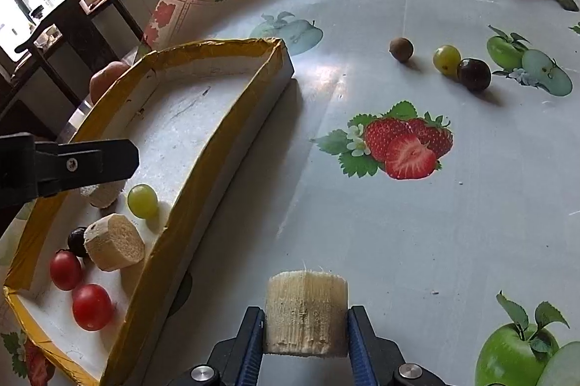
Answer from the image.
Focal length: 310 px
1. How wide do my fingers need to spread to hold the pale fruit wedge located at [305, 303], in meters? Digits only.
0.031
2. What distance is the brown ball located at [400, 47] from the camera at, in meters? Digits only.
0.208
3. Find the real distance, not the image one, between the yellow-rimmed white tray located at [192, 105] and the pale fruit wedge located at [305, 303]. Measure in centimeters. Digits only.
24.0
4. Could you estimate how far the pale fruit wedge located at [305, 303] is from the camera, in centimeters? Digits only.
10.8
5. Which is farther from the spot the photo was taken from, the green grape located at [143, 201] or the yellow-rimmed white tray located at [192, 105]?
yellow-rimmed white tray
